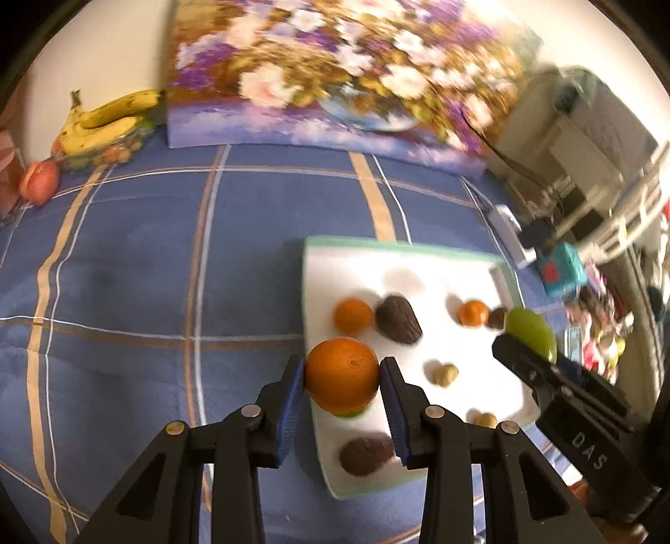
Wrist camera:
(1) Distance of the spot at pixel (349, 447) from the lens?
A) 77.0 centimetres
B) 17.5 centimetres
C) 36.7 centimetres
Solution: B
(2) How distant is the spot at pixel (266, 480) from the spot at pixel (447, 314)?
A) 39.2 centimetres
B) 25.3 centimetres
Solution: B
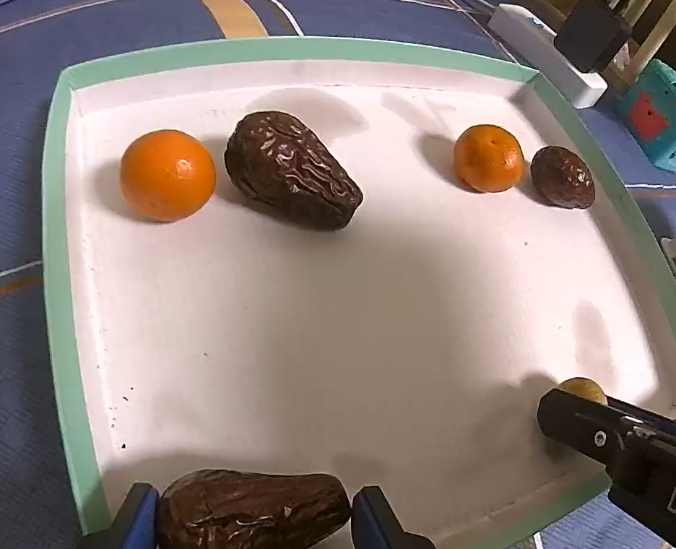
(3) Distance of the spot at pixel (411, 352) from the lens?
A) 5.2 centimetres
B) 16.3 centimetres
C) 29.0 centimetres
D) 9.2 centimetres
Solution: B
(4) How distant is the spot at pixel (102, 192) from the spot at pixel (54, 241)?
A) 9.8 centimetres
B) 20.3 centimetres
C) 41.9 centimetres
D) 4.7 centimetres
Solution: D
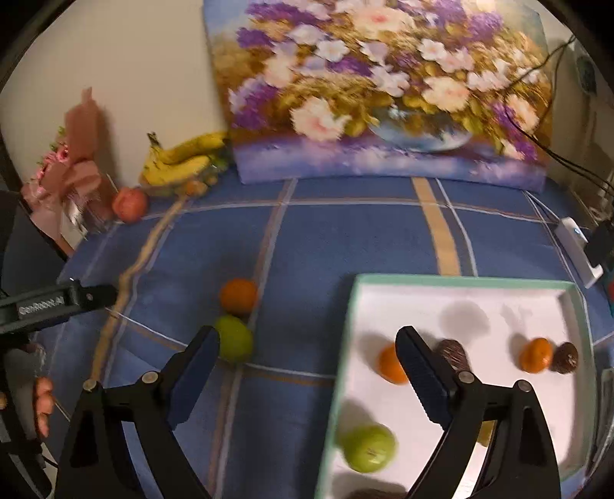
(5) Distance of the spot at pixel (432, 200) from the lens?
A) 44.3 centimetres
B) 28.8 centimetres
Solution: B
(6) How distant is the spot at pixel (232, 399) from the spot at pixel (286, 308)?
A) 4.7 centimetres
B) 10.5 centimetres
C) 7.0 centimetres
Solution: B
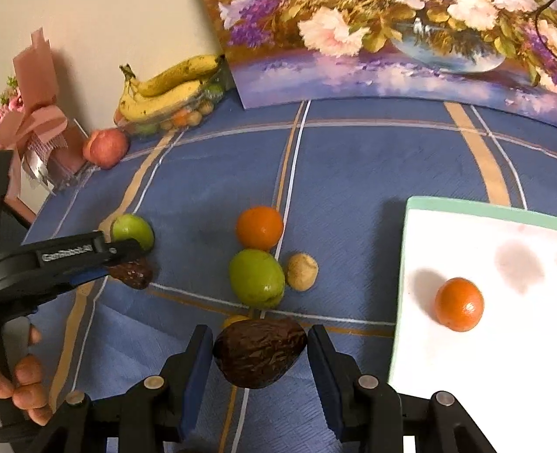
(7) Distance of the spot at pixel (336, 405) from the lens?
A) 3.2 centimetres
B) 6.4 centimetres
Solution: B
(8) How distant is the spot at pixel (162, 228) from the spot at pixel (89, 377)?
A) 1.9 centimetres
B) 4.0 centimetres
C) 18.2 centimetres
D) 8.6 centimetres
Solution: C
